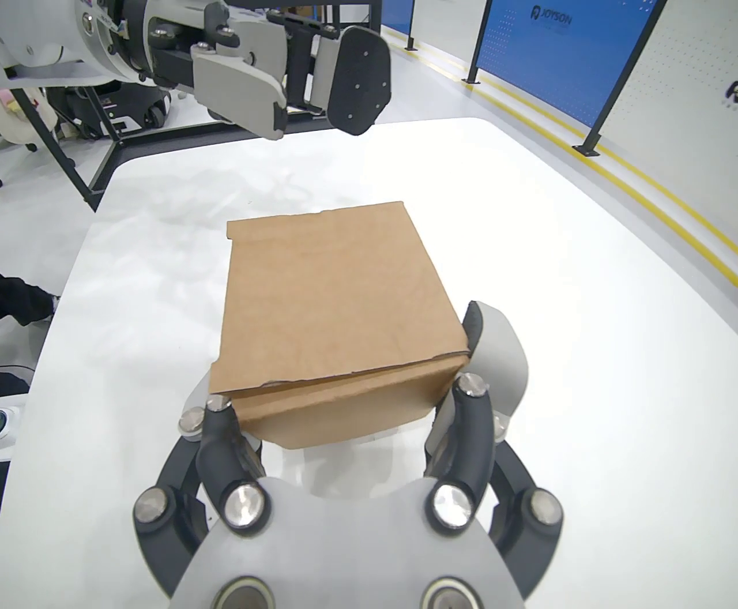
i need the depth for the carton at <329, 288>
Answer:
The carton at <329, 288> sits about 4.2 inches away.
How far away does the surface at <150, 183> sit from the point where this was shot?
Answer:
It's roughly 13.5 inches from the lens.
Tell which is farther away: the surface at <70, 101> or the surface at <335, 465>.
Answer:
The surface at <70, 101> lies farther out.
